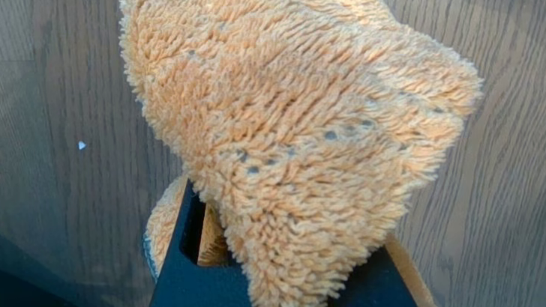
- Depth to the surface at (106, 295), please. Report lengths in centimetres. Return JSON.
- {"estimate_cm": 51.4}
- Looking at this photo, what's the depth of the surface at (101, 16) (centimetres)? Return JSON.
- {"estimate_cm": 38.4}
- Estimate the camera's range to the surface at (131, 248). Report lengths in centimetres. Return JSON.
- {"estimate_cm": 48.9}
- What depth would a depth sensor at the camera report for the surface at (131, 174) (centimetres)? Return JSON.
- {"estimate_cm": 45.1}
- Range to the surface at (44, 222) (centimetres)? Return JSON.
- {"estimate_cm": 46.9}
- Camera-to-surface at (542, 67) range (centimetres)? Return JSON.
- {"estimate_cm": 43.6}
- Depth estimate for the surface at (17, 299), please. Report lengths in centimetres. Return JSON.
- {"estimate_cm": 46.8}
